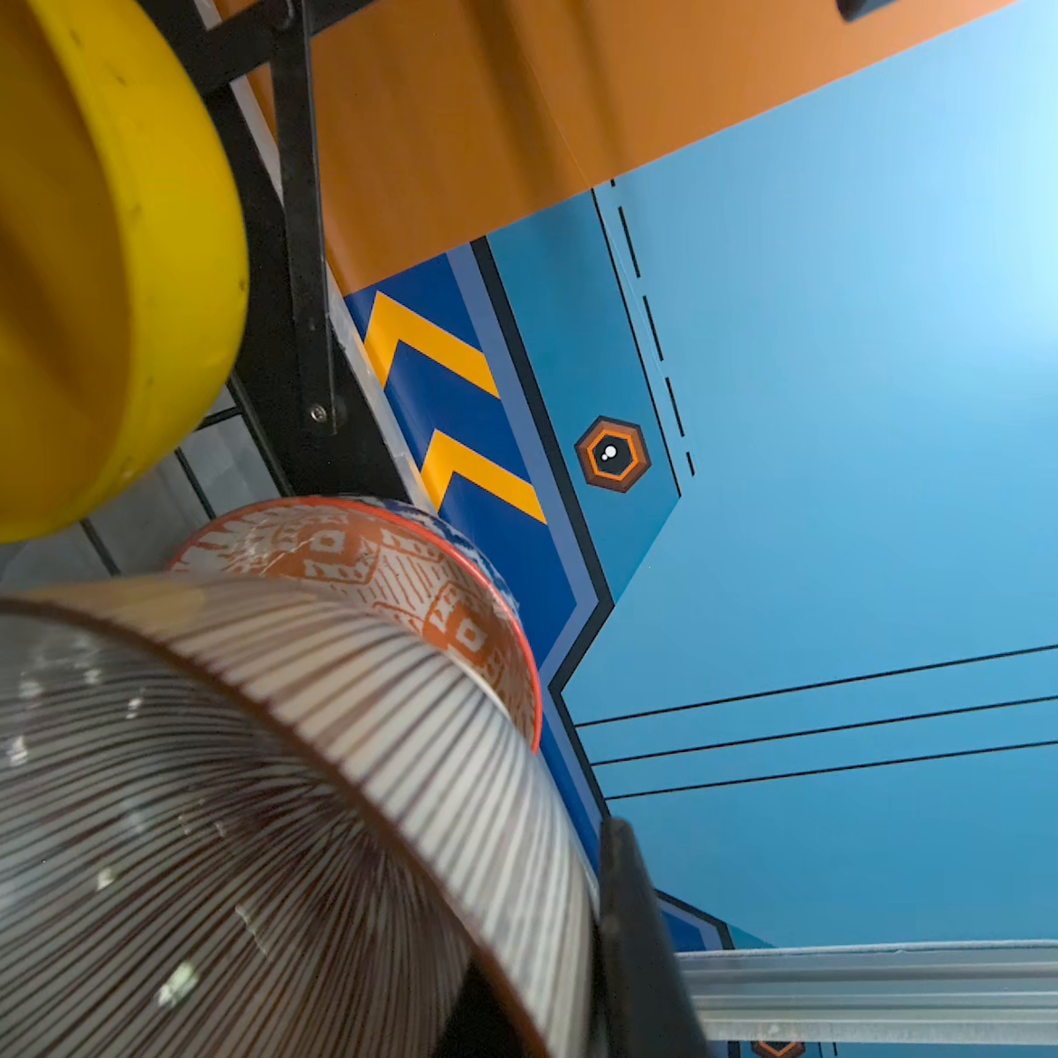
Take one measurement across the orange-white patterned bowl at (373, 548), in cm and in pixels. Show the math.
Actual size ≈ 8.5 cm
Opposite edges: (237, 510), (532, 656)
Apparent size = sqrt((532 - 237)^2 + (656 - 510)^2) = 329 px
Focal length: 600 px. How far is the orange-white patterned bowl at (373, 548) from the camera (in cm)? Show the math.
Depth = focal length * actual size / apparent size = 600 * 8.5 / 329 = 15.5 cm
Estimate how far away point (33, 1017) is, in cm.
9.7
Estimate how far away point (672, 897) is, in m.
0.515
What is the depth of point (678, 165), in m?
0.303
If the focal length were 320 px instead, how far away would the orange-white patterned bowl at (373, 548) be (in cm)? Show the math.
Depth = focal length * actual size / apparent size = 320 * 8.5 / 329 = 8.3 cm
